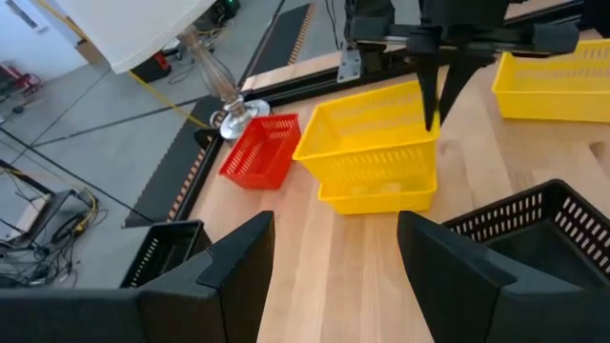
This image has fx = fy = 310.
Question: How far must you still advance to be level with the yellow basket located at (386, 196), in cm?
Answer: 25.8 cm.

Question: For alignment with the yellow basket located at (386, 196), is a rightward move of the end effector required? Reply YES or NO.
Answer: YES.

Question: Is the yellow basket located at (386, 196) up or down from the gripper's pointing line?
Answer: Down.

